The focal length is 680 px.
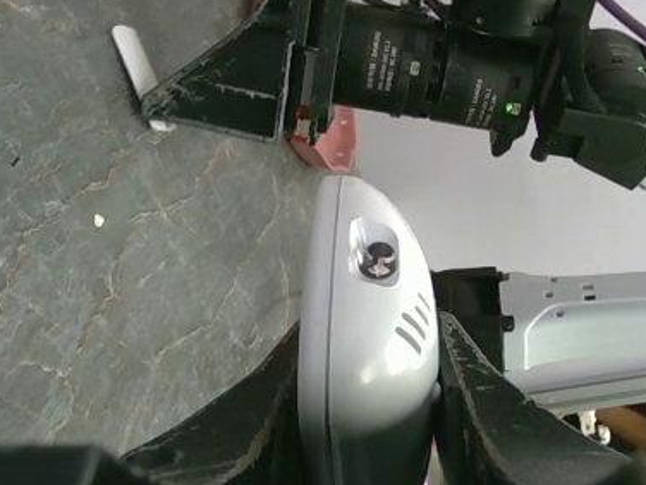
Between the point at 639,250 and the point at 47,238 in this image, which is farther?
the point at 639,250

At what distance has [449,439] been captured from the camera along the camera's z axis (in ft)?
0.31

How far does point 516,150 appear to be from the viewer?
778 mm

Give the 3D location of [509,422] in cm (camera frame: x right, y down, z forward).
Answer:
(2.4, 2.3, 8.5)

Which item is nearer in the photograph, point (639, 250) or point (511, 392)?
point (511, 392)

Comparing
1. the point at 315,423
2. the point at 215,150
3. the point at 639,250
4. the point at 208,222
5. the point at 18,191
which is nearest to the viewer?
the point at 315,423

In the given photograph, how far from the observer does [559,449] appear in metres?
0.07

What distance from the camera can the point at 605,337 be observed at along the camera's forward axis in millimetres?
474

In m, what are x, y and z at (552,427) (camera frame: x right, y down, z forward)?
(0.029, 0.023, 0.082)

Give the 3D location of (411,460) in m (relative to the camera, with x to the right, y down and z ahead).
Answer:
(0.013, 0.031, 0.095)

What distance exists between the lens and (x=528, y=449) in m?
0.07

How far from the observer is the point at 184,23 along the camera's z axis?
0.46 metres

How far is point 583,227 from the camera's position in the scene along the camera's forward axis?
794 mm

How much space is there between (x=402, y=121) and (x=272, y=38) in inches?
18.49

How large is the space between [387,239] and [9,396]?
0.22m

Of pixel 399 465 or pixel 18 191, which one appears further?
pixel 18 191

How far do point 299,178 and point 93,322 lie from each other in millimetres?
306

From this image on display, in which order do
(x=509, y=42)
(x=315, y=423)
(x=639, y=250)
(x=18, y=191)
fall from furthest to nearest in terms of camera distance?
(x=639, y=250), (x=509, y=42), (x=18, y=191), (x=315, y=423)

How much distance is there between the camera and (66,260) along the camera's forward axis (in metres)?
0.31

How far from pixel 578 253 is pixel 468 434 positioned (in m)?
0.78

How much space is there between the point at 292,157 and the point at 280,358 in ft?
1.61

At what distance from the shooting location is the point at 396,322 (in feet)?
0.29

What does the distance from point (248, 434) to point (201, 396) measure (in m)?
0.32
